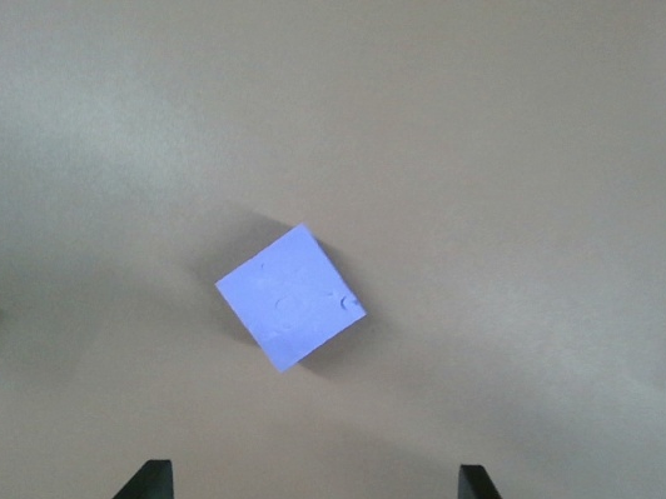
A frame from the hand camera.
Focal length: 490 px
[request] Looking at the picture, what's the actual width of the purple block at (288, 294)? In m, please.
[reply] The purple block at (288, 294): about 0.060 m.
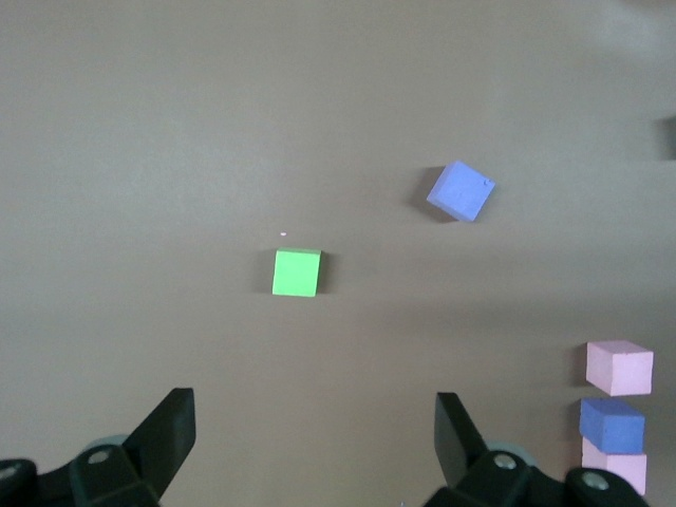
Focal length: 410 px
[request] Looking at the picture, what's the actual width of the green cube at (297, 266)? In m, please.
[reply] The green cube at (297, 266): about 0.058 m.
